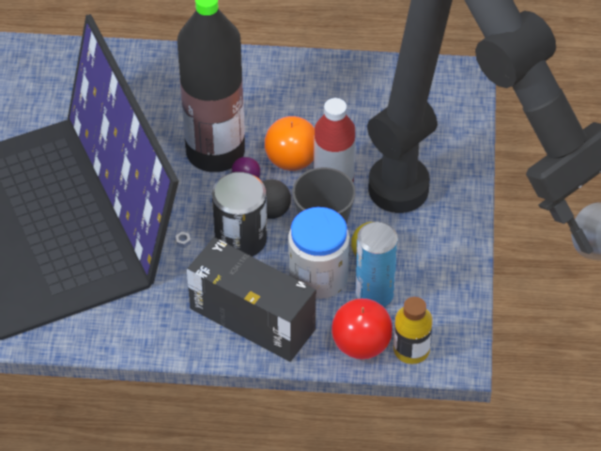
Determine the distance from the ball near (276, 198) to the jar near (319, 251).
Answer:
That's roughly 0.16 metres.
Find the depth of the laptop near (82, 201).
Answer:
Maybe 2.73 metres.
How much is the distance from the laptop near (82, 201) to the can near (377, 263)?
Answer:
Roughly 0.46 metres.
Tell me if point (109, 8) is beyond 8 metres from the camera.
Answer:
no
